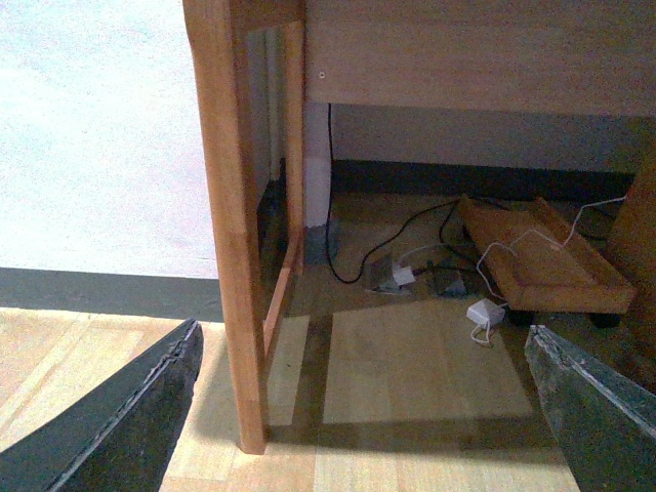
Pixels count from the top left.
[request] Please tell me the depth of the white adapter located at x=484, y=313 as seen from the camera. Use m. Round it. Number only.
[reply] 0.90
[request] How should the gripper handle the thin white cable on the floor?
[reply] Grip it gently, without yanking.
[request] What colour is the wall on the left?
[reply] The wall on the left is white.
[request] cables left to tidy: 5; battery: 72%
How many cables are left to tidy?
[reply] There are 5 cables left to tidy.
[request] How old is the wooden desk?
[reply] The photo can't show how old the desk is.
[request] how far away is pixel x=308, y=358 from the camera in this shot
Use m. Round it. Number only.
[reply] 0.80
[request] Can you tell if pixel x=164, y=199 is closer to the camera than pixel x=240, y=406? True or false?
[reply] false
[request] please estimate depth for pixel x=373, y=296
Use m. Round it. Number only.
[reply] 0.98
